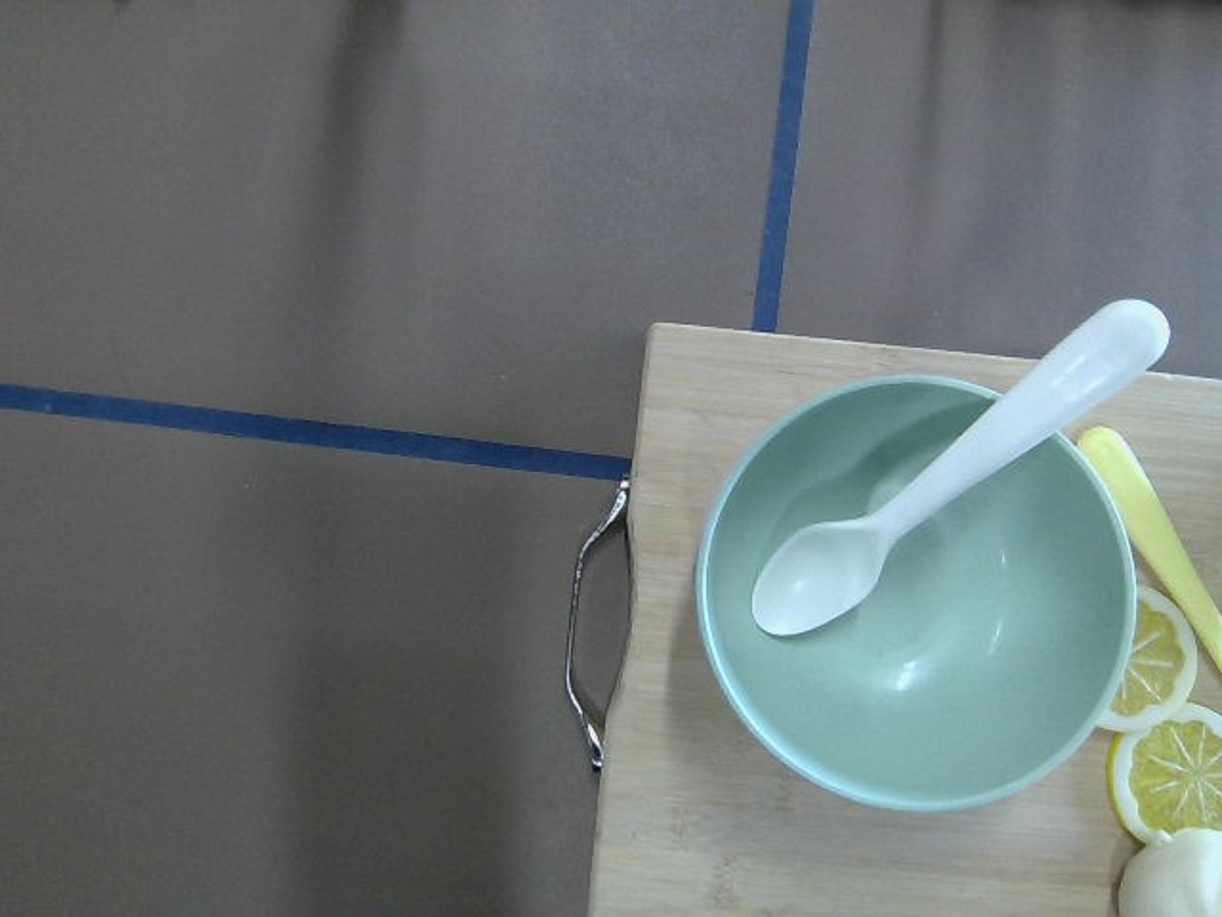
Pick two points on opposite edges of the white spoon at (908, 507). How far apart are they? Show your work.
Actual span ≈ 16.0 cm
Edge pixels: (757, 619), (1166, 320)
Span in the image = sqrt((1166 - 757)^2 + (619 - 320)^2) = 507 px
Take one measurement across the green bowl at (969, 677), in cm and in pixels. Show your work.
Actual span ≈ 13.6 cm
Edge pixels: (729, 476), (1101, 713)
Span in the image = sqrt((1101 - 729)^2 + (713 - 476)^2) = 441 px
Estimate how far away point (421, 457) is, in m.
0.365
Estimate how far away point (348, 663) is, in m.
0.360
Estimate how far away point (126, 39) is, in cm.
37.3
